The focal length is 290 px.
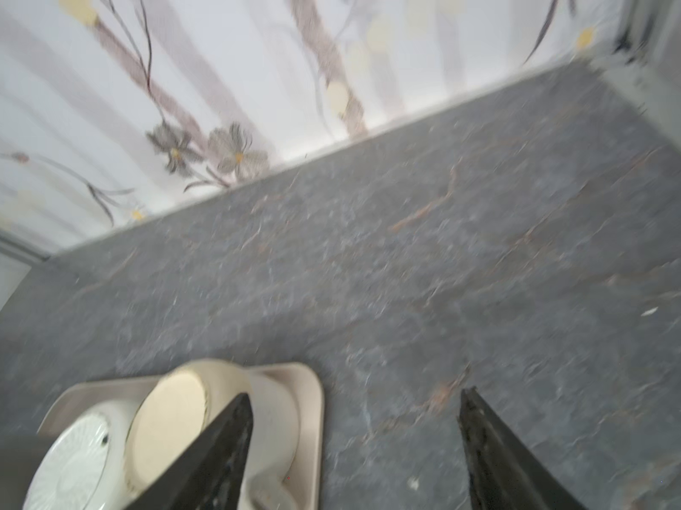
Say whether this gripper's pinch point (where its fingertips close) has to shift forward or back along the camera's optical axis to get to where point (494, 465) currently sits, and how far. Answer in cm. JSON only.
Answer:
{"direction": "back", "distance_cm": 2.1}

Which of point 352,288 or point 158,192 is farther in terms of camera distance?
point 158,192

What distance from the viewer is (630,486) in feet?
0.529

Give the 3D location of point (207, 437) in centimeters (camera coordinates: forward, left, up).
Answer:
(7.8, 3.4, -4.4)

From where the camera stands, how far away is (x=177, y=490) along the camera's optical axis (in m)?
0.065

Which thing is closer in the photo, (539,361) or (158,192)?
(539,361)

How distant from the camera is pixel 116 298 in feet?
1.599

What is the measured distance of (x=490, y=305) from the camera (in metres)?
0.241

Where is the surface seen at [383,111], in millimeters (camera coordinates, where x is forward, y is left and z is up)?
(454, -70, 217)

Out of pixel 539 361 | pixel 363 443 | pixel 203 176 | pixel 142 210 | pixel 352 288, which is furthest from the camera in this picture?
pixel 142 210

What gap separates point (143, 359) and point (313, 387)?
257 millimetres

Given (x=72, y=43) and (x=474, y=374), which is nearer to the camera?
(x=474, y=374)

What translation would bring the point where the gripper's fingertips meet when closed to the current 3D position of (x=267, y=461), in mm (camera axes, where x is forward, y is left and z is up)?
(125, 57, -96)

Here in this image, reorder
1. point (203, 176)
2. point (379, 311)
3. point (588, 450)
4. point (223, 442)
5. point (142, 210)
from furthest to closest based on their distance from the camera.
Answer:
1. point (142, 210)
2. point (203, 176)
3. point (379, 311)
4. point (588, 450)
5. point (223, 442)

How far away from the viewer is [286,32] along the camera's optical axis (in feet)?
1.250

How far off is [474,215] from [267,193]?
31.5cm

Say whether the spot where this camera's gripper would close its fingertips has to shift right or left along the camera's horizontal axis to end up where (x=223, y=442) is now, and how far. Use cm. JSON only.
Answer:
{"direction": "left", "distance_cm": 3.5}

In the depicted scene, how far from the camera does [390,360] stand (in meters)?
0.253

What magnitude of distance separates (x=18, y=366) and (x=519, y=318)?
28.36 inches

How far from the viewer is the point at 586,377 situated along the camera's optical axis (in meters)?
0.192

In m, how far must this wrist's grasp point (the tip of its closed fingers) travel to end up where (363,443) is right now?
0.163

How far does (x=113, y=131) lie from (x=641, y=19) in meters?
0.773

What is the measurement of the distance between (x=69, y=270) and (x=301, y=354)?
59.4 centimetres

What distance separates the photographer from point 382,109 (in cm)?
45.1

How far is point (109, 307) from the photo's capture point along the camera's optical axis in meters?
0.480

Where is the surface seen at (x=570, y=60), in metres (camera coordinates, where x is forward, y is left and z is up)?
(0.359, -0.305, 0.242)

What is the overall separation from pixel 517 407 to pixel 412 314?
100 mm
